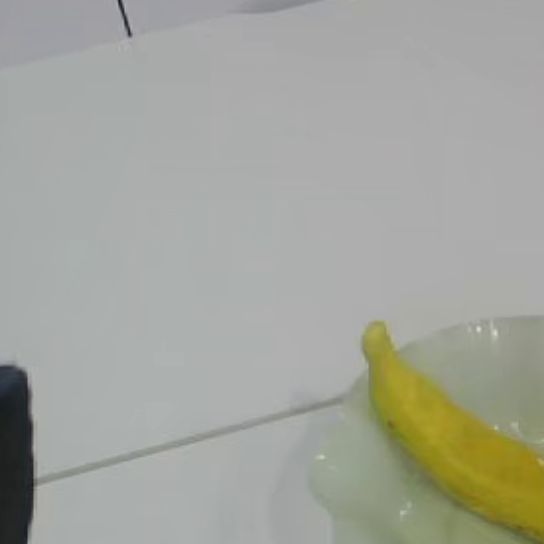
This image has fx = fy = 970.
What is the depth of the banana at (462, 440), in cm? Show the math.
Actual size ≈ 4.0 cm
Edge pixels: (432, 478), (479, 420)
Size in the image = √((479 − 432)² + (478 − 420)²) = 75 px
Depth = focal length × actual size / size in the image = 970 × 4.0 / 75 = 51.7 cm
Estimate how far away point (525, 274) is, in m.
0.668
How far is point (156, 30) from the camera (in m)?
1.097
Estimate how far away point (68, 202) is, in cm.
85.0
